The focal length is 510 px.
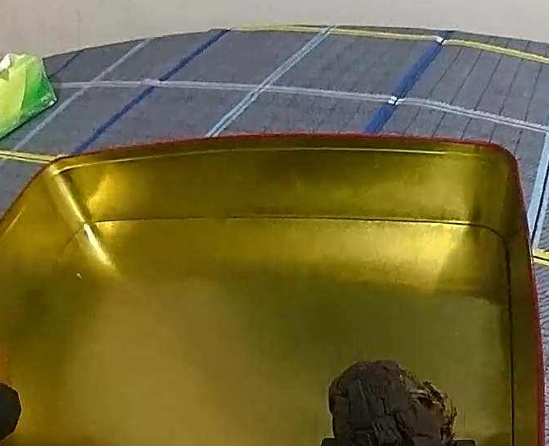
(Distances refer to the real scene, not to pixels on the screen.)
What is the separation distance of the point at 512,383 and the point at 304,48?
33.4 centimetres

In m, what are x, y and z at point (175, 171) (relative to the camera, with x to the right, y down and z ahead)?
(-0.048, -0.026, 0.244)

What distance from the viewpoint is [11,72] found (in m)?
0.422

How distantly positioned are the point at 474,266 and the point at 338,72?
0.215m

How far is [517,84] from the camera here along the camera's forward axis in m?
0.320

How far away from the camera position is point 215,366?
0.653 ft

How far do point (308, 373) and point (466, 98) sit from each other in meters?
0.220

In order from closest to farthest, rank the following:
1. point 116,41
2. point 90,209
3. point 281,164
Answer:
point 281,164, point 90,209, point 116,41

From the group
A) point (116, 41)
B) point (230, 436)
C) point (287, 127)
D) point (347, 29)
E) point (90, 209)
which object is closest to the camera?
point (230, 436)

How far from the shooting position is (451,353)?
17.8cm

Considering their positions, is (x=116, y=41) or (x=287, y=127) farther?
(x=116, y=41)

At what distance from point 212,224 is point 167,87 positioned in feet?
0.662

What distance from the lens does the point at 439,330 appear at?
0.615 feet

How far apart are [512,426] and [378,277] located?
86 millimetres

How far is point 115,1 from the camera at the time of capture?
684mm

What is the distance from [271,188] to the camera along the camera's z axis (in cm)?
23.6

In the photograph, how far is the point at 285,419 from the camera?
6.88 inches

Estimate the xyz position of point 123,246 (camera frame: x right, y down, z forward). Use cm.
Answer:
(-8.2, 1.0, 26.7)

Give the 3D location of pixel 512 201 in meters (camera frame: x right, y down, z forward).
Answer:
(0.088, -0.011, 0.176)

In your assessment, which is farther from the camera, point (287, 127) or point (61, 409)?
point (287, 127)

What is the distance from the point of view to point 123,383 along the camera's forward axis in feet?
0.665

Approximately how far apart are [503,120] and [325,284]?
165 mm

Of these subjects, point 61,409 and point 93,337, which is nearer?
point 61,409
